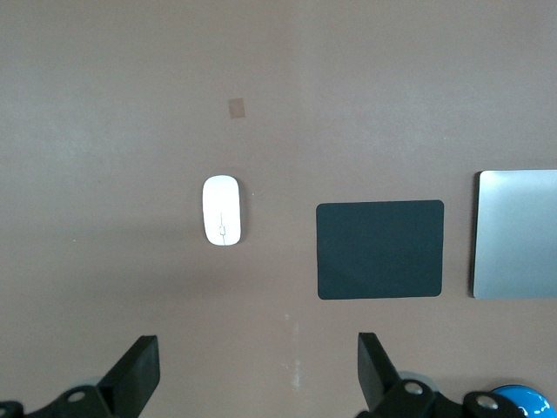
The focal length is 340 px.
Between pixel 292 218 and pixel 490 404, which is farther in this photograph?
pixel 292 218

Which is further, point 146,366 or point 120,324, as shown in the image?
point 120,324

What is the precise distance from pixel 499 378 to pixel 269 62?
0.66 meters

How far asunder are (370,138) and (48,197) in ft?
1.74

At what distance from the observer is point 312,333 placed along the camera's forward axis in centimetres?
57.5

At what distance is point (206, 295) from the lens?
569 mm

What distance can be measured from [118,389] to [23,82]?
60.0 centimetres

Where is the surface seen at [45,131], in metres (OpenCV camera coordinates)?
(-0.377, -0.131, 0.535)

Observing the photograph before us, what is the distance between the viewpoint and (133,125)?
1.747 feet

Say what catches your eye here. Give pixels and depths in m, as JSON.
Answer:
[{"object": "mouse", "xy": [221, 210], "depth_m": 0.537}]

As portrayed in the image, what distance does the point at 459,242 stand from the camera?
1.802ft

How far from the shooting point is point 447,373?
581 mm

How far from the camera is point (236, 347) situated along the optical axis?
0.58m

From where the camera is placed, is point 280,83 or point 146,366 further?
point 280,83

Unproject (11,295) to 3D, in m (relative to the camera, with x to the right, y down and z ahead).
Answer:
(-0.462, 0.142, 0.574)

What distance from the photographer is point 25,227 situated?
557mm

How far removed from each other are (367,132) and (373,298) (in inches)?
10.70

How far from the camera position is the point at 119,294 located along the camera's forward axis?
571 millimetres
